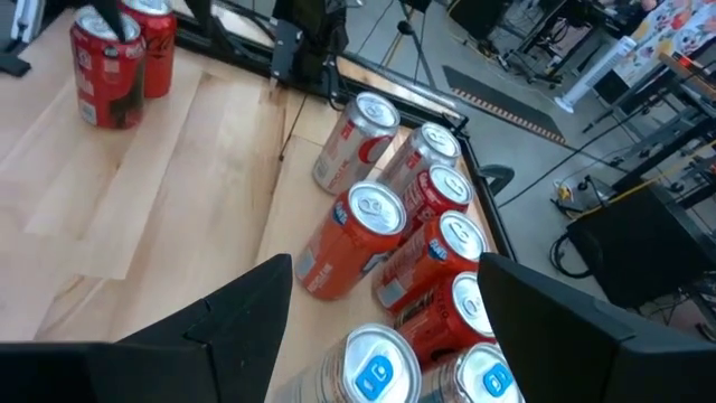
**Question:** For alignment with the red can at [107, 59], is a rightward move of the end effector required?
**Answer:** No.

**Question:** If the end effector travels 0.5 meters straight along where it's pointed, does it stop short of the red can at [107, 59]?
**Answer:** No.

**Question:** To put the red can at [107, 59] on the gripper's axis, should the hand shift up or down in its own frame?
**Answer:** Up.

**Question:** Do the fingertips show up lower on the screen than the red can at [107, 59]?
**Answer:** Yes.

